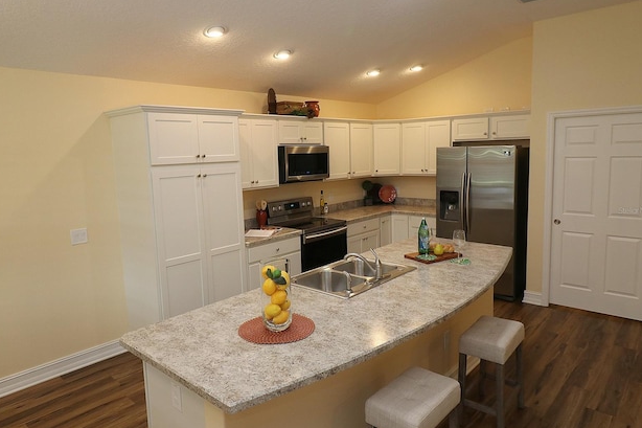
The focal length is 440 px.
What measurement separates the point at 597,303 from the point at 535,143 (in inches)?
68.4

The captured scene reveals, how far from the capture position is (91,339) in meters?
3.76

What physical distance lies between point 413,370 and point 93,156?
9.95ft

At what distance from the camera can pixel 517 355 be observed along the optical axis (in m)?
2.89

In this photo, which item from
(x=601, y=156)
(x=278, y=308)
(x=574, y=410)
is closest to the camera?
(x=278, y=308)

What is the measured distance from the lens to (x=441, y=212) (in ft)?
17.2

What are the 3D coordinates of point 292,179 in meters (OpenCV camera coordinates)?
(-0.32, -0.39, 4.89)

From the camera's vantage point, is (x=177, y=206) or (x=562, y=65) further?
(x=562, y=65)

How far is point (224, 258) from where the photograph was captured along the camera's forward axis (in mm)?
4000

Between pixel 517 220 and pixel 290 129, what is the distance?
8.86ft

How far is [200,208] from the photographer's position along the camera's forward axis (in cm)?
375

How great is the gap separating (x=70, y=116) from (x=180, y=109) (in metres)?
0.87

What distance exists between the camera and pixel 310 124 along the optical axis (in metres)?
5.12

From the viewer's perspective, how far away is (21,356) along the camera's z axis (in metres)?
3.37

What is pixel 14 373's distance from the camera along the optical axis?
3.33 metres

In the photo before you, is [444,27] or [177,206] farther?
[444,27]

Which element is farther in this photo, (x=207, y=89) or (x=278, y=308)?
(x=207, y=89)

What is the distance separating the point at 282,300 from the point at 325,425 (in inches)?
28.0

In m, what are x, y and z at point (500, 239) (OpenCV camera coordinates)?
(1.97, 0.28, 4.81)

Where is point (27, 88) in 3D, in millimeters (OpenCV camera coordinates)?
(-2186, -935, 3254)

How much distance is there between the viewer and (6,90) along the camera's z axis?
3.15m

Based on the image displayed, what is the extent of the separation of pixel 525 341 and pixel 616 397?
2.97ft

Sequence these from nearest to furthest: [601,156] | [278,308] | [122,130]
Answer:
[278,308]
[122,130]
[601,156]
